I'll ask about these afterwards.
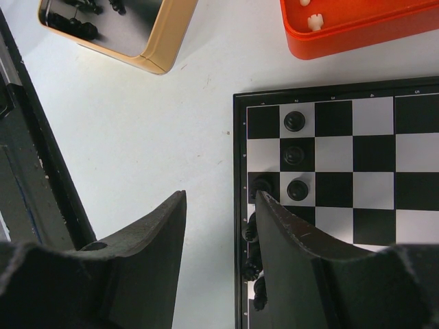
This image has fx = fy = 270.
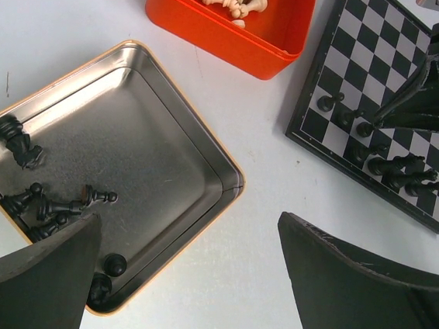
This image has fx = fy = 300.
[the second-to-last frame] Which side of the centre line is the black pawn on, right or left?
right
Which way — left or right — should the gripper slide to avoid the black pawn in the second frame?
right
